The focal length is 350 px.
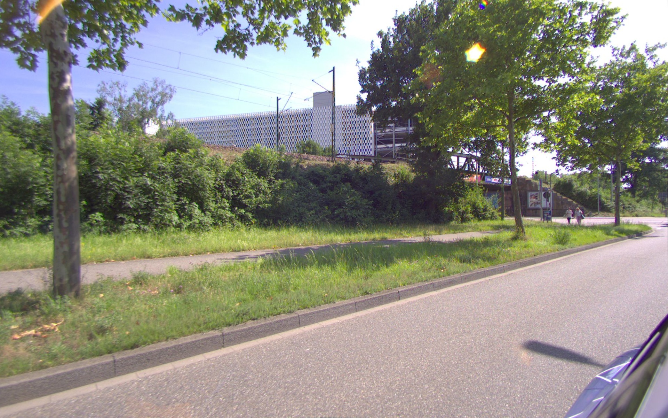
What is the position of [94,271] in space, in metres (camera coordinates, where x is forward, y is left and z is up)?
(7.76, 5.27, -1.44)

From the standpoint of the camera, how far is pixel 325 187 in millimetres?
23363

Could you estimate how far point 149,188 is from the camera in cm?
1475

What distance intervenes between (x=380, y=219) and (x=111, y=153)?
1597 cm

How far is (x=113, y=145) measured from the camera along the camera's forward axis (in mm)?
14336

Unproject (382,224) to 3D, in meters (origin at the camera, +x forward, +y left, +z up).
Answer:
(23.09, -3.57, -1.22)

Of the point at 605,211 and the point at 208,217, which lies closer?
the point at 208,217

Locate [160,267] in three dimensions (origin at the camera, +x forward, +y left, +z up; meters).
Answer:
(8.23, 4.02, -1.43)

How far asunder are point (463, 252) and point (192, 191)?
503 inches

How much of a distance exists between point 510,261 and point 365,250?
145 inches

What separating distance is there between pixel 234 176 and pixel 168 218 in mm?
6038

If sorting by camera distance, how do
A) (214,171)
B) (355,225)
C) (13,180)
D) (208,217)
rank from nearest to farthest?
(13,180) → (208,217) → (214,171) → (355,225)

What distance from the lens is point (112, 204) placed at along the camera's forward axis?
1419 centimetres

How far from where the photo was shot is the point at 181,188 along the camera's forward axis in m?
15.9

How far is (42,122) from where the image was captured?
1572 cm

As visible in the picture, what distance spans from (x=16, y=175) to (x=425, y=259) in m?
14.0

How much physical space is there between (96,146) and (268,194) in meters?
8.66

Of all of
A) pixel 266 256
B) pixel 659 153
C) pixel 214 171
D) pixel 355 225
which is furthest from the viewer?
pixel 659 153

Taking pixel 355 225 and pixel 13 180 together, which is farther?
pixel 355 225

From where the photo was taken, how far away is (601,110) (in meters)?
26.2

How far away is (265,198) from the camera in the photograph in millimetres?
19476

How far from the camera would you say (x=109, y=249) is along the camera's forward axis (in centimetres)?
1058

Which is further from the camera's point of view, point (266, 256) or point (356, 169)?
point (356, 169)
